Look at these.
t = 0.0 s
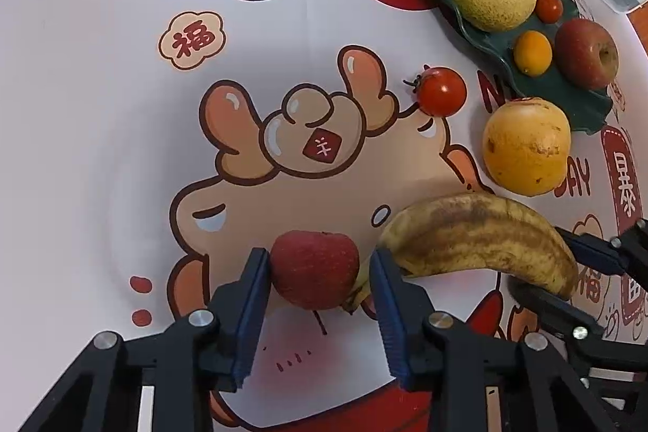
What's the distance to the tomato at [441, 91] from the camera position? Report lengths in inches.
Approx. 6.0 inches
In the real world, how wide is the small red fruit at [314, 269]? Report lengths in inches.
Approx. 1.2 inches
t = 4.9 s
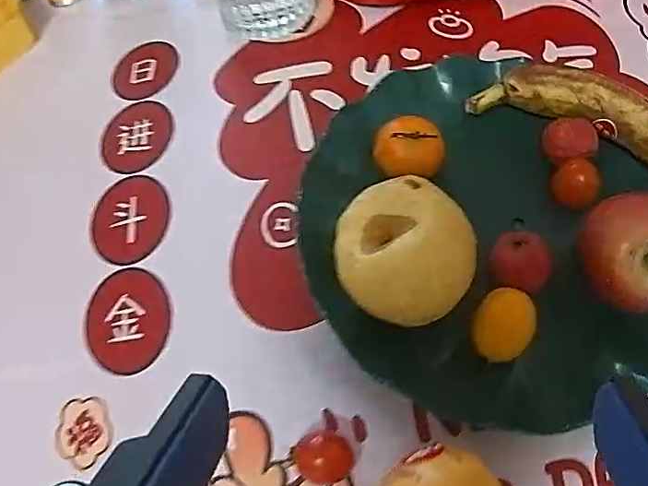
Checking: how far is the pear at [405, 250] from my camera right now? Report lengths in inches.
Approx. 10.0 inches
